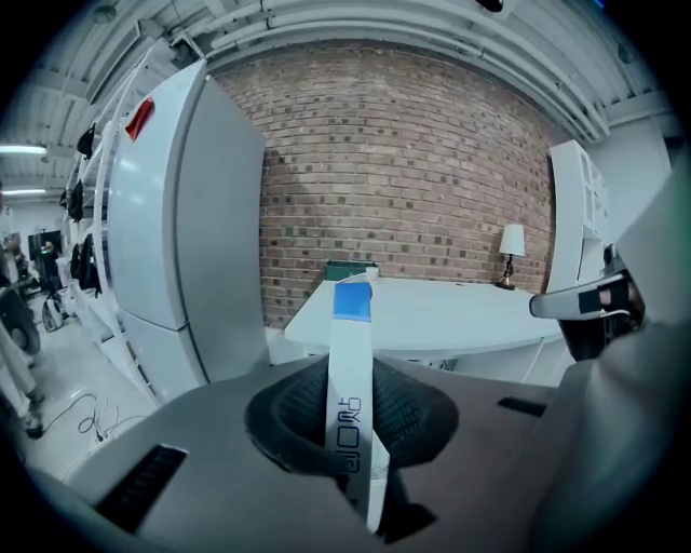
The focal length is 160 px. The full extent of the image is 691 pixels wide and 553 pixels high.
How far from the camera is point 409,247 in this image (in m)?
0.923

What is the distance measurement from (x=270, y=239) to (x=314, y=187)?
1.339ft

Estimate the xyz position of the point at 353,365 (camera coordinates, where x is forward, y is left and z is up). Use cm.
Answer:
(8.0, -0.4, -5.0)

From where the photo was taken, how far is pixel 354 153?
0.823 m

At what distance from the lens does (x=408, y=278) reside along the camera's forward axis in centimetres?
95.9

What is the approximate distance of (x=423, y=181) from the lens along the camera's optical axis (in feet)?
2.773

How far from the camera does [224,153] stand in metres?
0.465

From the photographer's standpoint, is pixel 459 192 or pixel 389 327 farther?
pixel 459 192

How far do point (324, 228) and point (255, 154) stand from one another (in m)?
0.560

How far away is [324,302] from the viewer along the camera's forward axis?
0.526 metres

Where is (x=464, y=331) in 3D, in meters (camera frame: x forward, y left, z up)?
(0.385, -0.333, -0.163)

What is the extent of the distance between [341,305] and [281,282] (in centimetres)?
97.9

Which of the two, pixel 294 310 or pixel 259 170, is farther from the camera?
pixel 294 310

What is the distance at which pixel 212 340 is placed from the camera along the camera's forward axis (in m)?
0.512

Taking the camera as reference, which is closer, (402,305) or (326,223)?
(402,305)

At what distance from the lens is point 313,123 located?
0.784m

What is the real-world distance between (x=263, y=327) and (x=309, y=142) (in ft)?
3.976
